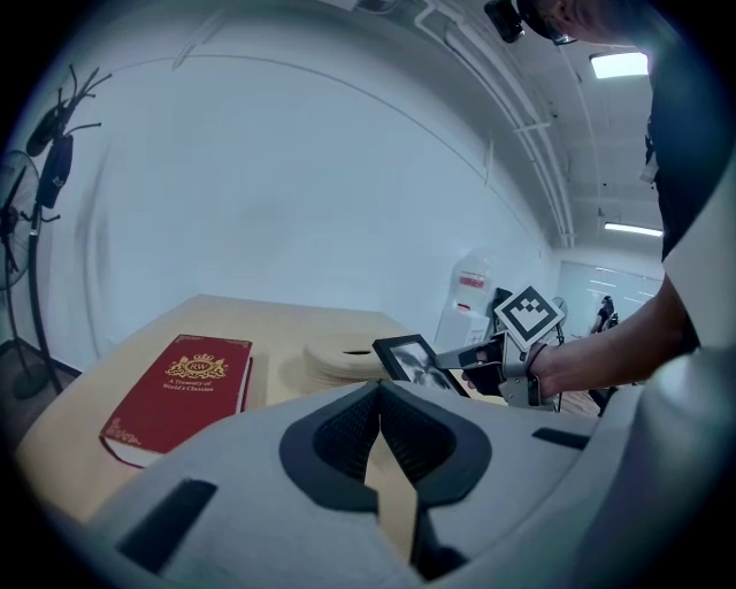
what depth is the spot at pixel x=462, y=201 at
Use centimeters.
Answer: 124.7 cm
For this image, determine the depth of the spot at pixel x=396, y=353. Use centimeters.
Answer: 25.0 cm
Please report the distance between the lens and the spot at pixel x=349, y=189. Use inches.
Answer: 33.5 in
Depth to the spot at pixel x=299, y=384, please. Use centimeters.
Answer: 31.3 cm
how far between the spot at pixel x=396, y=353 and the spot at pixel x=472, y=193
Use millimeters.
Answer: 1659 mm
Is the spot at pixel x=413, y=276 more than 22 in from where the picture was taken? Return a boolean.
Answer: true
